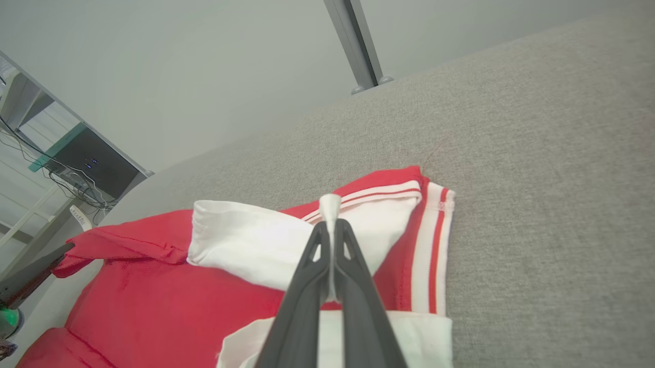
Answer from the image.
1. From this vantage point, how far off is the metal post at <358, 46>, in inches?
Roughly 23.2 inches
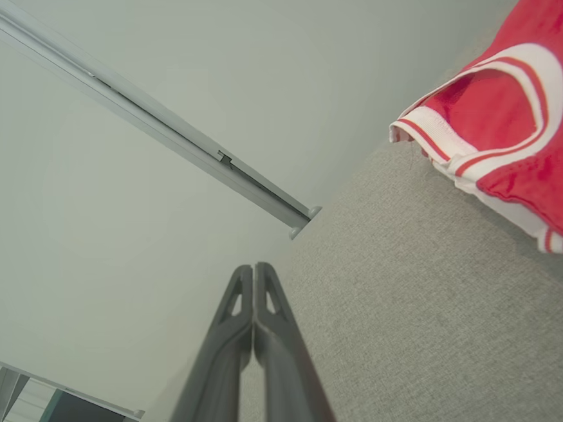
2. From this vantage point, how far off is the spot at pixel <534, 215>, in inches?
Roughly 5.7 inches
